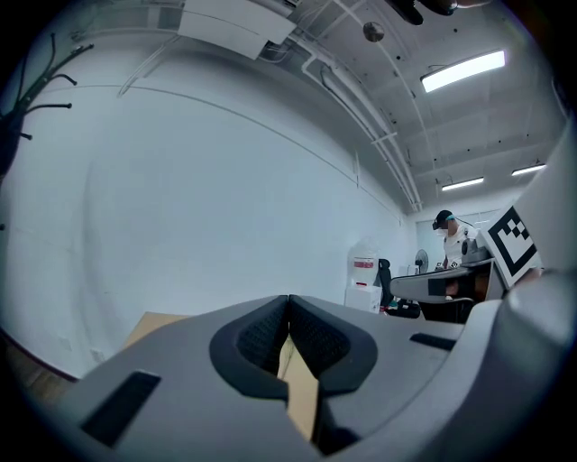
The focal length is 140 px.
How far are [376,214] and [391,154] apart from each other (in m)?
1.204

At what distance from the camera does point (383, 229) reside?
242.3cm

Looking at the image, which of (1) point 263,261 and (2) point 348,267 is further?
(2) point 348,267

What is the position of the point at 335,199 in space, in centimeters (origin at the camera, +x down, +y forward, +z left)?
(-35.7, 156.3, -55.3)

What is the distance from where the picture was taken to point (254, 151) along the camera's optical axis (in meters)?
1.024

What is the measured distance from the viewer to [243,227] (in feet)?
2.965

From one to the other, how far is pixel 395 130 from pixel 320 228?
3.587m

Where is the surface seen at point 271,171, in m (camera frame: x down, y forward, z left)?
(-0.489, 1.096, 0.149)

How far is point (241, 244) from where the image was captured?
0.875 m

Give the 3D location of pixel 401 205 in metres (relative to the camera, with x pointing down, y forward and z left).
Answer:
(-0.813, 3.758, -3.723)

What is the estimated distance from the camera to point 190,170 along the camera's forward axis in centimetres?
73.6

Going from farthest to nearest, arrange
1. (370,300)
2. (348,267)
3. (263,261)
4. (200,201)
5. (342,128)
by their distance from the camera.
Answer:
(342,128) > (348,267) > (370,300) > (263,261) > (200,201)

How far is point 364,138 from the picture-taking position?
8.203 ft

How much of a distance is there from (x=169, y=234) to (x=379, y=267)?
262.6cm

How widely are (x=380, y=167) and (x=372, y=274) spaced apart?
2.852 metres

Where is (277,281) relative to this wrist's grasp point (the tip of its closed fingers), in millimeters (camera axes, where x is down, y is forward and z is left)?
(343, 883, 101)

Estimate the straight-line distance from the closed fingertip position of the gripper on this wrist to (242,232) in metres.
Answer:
0.848

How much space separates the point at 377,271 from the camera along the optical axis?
4.654 feet

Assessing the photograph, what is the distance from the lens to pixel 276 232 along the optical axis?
1.045m

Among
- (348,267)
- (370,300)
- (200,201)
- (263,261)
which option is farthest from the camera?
(348,267)

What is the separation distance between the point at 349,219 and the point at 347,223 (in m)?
0.077

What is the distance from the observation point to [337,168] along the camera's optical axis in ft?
5.555

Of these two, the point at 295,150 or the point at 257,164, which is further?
the point at 295,150

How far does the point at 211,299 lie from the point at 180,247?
0.358m

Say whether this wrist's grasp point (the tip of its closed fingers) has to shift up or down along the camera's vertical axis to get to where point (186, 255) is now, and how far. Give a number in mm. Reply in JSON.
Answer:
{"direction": "down", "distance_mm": 98}

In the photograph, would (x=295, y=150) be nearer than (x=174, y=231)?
No

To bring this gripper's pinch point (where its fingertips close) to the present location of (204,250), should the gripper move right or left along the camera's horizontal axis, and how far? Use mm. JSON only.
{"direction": "left", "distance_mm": 521}
